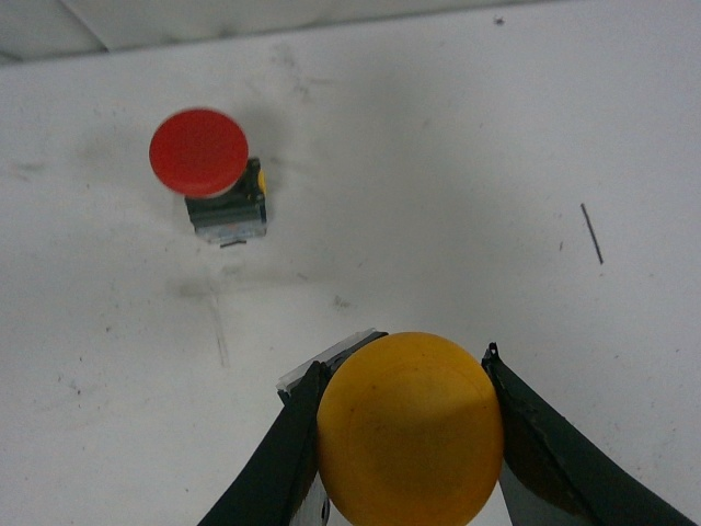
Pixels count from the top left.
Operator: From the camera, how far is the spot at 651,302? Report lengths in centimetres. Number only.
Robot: 25.2
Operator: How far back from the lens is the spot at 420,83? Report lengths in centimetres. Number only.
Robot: 27.5
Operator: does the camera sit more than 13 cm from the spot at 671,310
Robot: yep
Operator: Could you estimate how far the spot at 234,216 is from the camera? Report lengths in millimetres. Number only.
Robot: 213
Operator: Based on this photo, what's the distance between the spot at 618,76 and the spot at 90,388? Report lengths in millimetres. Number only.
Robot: 371
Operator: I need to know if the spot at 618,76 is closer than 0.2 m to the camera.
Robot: nope
